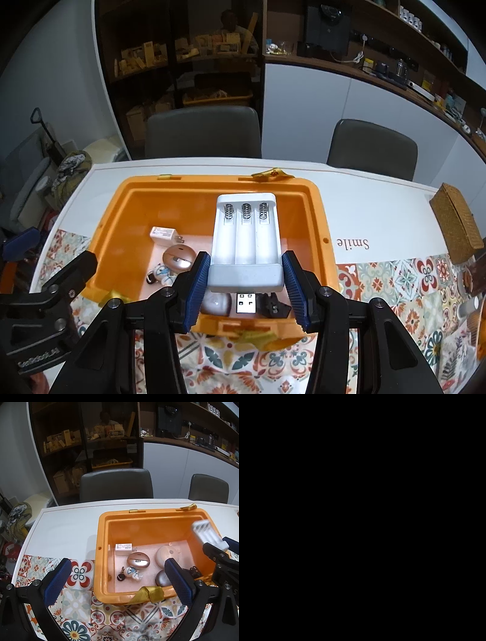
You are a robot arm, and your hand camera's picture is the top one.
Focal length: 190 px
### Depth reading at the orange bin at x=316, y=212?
214 mm.

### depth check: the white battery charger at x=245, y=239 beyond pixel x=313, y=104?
No.

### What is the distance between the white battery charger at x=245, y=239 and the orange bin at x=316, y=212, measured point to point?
122 mm.

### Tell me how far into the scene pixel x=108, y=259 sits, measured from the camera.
200 mm.

